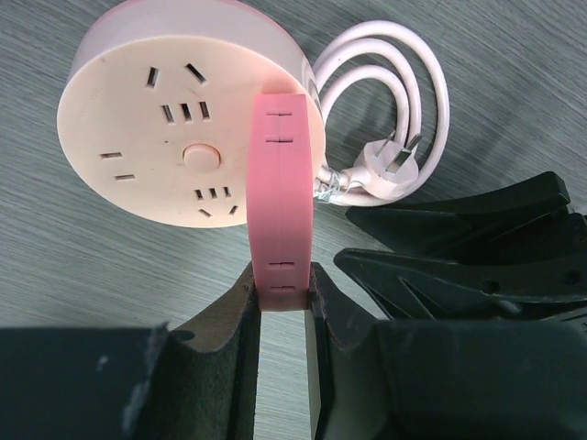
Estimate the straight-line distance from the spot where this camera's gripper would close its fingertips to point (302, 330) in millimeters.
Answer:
152

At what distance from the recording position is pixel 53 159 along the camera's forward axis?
21.4cm

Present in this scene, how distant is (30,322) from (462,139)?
0.326 metres

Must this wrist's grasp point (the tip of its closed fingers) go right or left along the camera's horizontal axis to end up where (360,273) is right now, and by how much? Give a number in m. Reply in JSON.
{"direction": "right", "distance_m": 0.042}

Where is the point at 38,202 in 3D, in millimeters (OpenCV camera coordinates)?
(-159, -12, 221)

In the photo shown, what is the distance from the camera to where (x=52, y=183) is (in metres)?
0.218

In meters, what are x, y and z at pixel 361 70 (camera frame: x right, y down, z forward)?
(0.040, -0.091, 0.215)

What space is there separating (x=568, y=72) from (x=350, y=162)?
163mm

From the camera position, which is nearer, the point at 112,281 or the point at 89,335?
the point at 89,335

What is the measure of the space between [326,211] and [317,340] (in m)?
0.177

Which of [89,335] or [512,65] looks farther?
[512,65]

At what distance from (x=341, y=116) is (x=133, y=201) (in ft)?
0.454

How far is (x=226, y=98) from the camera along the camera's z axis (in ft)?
0.410

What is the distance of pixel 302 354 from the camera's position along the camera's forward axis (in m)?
0.292

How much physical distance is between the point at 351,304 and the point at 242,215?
0.296ft

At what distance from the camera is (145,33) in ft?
0.362

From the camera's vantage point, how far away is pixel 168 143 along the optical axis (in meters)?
0.136

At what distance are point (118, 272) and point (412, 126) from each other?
220 millimetres

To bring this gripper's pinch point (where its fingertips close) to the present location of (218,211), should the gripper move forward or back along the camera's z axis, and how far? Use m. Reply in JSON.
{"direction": "forward", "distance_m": 0.019}

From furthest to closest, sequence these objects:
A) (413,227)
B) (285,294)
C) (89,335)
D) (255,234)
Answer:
(413,227) → (285,294) → (255,234) → (89,335)

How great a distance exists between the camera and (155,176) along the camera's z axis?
14.8 centimetres

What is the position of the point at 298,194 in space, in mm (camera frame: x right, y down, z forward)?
(1, -7, 98)

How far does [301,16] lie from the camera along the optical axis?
0.208m

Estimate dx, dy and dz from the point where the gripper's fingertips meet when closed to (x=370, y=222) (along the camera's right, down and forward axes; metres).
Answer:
(0.053, -0.018, 0.088)

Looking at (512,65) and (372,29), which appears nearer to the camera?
(372,29)

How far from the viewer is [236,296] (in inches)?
3.92

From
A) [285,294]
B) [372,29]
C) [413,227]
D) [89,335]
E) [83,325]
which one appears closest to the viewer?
[89,335]
